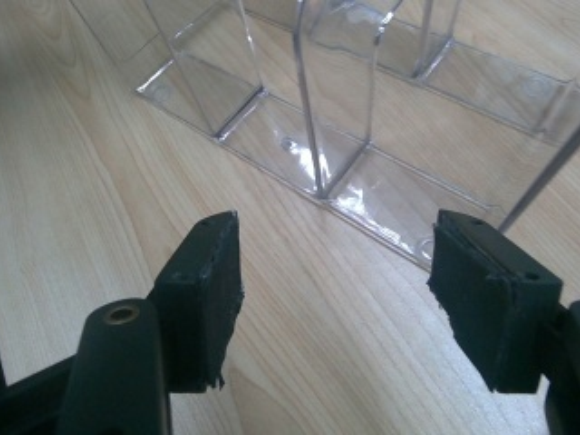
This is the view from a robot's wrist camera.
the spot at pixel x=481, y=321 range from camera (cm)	7.5
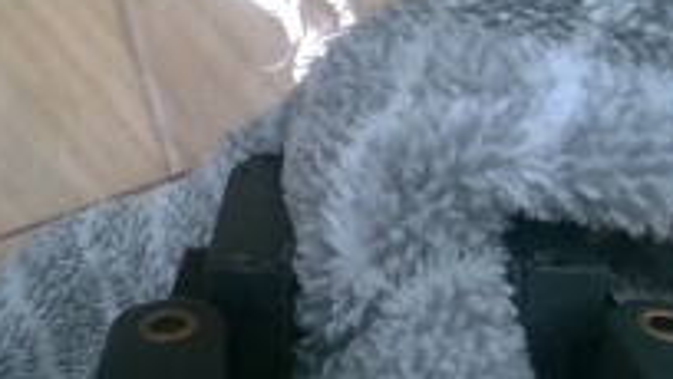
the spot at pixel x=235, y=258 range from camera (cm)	7.6
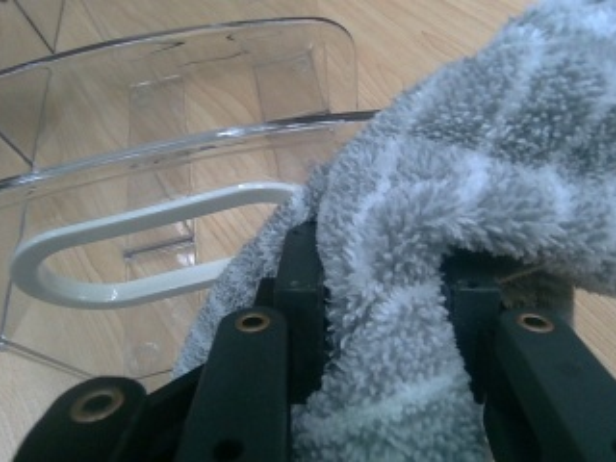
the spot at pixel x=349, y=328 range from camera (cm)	7.6
